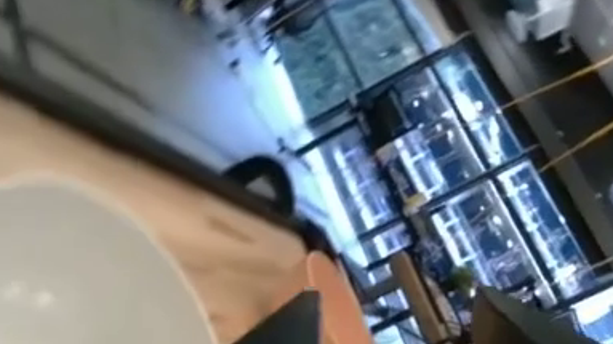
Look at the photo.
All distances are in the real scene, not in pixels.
Straight-line distance, point (370, 141) to point (69, 61)? No need to be exact. Use a full sentence.
The real-world distance between point (370, 141) and point (69, 61) is approximately 2.4 metres.
Depth check: which is nearer the camera, point (556, 12) or point (391, 284)? Use a full sentence.
Between point (556, 12) and point (391, 284), the lens is nearest to point (391, 284).
depth check: point (69, 61) beyond point (370, 141)?
No
